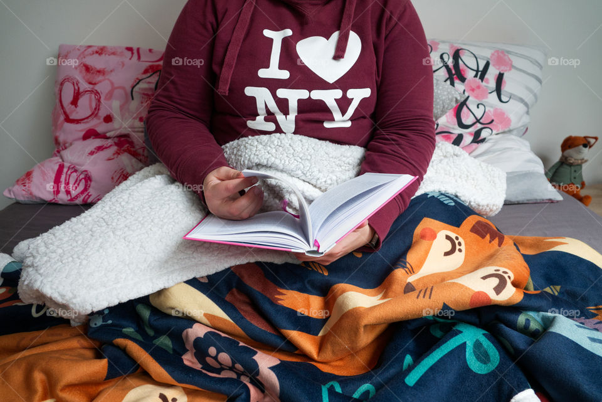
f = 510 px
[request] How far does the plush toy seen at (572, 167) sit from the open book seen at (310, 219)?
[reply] 107.7 cm
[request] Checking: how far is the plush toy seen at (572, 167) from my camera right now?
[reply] 134.8 cm
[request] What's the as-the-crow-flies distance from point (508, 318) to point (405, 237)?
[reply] 17.6 cm
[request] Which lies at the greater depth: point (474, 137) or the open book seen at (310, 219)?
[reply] point (474, 137)
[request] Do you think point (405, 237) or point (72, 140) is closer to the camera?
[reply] point (405, 237)
